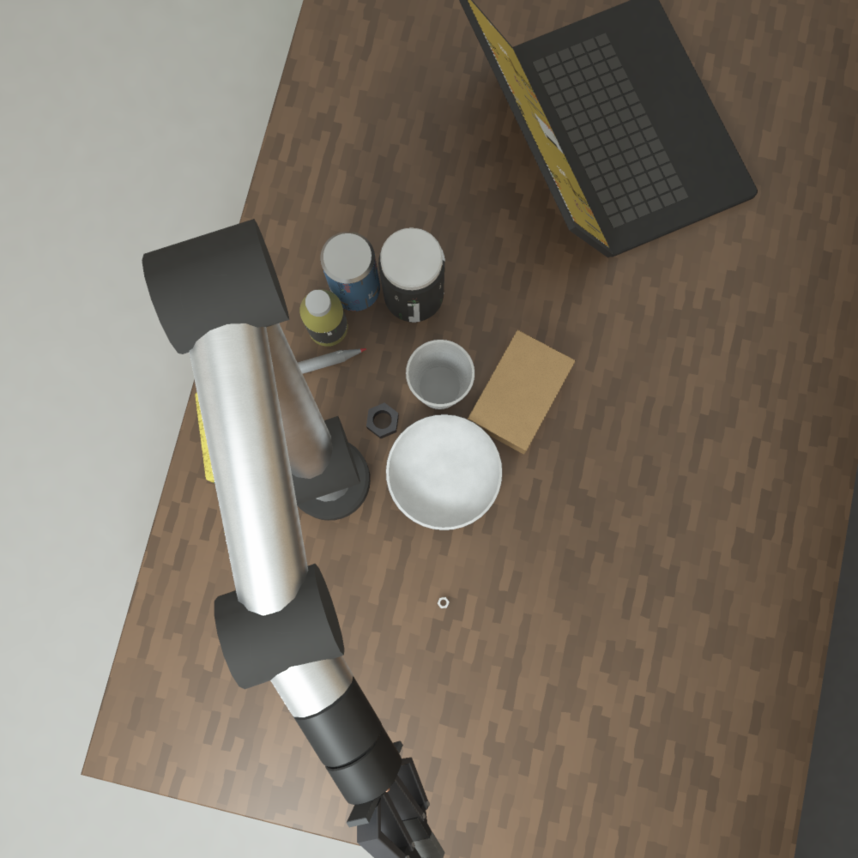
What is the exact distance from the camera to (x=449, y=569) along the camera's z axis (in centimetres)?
116.1

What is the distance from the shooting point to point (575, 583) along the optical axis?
115.8 cm

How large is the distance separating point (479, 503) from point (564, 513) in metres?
0.112

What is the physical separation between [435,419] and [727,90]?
2.038 ft

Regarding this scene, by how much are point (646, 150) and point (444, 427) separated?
1.546ft

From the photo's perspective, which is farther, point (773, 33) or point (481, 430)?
point (773, 33)

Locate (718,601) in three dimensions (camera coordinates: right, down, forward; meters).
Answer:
(0.365, 0.217, 1.153)

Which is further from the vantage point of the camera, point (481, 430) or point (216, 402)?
point (481, 430)

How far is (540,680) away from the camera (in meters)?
1.138

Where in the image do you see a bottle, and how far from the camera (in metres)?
(323, 317), 1.121 metres

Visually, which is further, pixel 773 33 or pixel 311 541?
pixel 773 33

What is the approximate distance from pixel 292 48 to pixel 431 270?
44.7 centimetres

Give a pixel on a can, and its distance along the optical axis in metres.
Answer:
(351, 270), 1.100 metres

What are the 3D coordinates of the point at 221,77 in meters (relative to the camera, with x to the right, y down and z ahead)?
(-0.456, -0.773, 2.014)

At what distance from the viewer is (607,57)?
1.265 meters

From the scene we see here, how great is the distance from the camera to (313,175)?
1.251m

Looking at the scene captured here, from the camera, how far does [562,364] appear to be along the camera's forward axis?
1.171 metres

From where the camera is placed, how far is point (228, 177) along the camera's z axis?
197.5 cm

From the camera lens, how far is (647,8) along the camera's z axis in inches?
50.30
